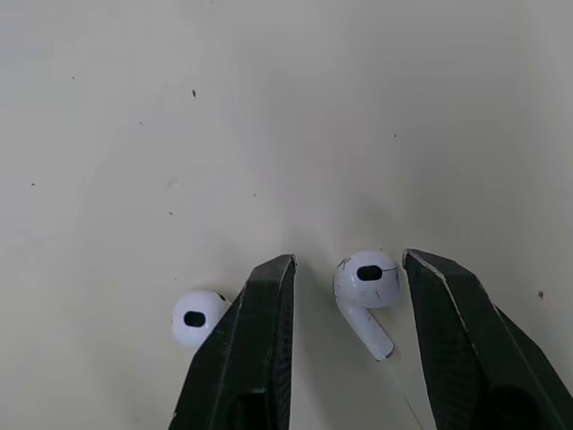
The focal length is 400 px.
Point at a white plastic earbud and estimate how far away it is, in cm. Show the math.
Pixel: (365, 282)
Edges: (366, 251), (366, 345)
Size in the image = 345 - 251 = 94 px
Physical size ≈ 2.5 cm
Distance = focal length · physical size / size in the image = 400 · 2.5 / 94 = 10.6 cm
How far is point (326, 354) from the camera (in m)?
0.107
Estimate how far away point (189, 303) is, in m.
0.102
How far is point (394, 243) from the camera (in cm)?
10.7
